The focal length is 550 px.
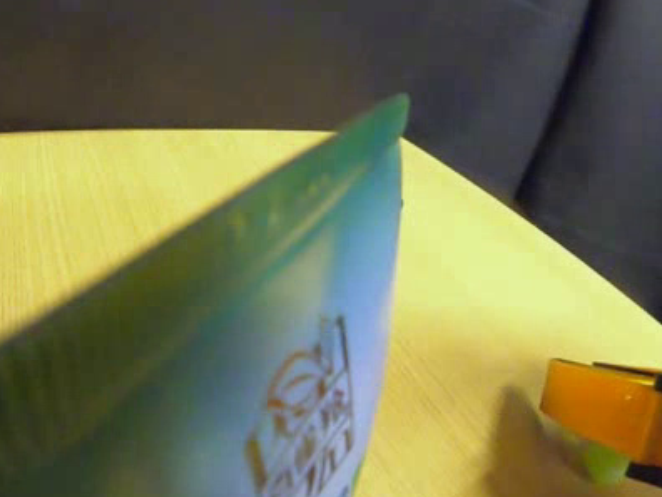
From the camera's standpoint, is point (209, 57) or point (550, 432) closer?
point (550, 432)

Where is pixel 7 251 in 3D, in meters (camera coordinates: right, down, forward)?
(-0.168, 0.002, 0.243)

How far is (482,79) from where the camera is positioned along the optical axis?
496 millimetres

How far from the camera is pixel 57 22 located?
0.277 metres

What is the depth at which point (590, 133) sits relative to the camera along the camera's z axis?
1.909 feet

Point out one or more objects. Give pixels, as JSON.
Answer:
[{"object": "green tube", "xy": [131, 474]}]

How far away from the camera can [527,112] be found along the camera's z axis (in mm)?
560

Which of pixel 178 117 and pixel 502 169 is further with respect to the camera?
pixel 502 169

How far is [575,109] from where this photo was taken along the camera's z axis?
1.930ft

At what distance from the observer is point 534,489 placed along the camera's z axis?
0.650 ft

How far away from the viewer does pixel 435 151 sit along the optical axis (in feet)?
1.743

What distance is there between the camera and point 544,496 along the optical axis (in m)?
0.195

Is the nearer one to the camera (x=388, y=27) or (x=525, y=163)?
(x=388, y=27)

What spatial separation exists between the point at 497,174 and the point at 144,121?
0.410 meters

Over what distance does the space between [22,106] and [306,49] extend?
214 mm

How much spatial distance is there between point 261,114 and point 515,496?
34.6 centimetres

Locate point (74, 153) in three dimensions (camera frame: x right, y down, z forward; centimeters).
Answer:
(-17.7, -7.7, 33.7)

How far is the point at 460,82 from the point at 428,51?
0.061m
